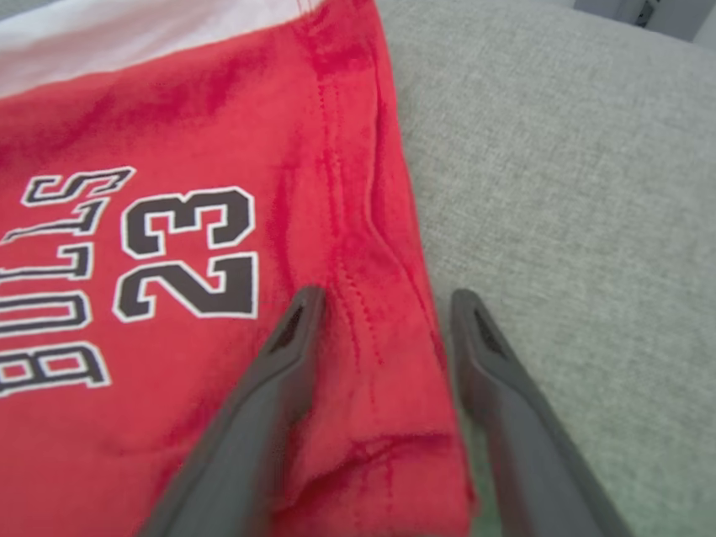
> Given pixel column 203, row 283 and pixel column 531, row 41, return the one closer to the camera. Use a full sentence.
Between pixel column 203, row 283 and pixel column 531, row 41, the one that comes first in depth is pixel column 203, row 283.
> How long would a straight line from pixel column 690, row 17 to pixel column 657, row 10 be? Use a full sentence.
The estimated distance from pixel column 657, row 10 to pixel column 690, row 17 is 1.1 inches.
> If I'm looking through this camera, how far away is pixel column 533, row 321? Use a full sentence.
Pixel column 533, row 321 appears at a camera distance of 4.1 inches.
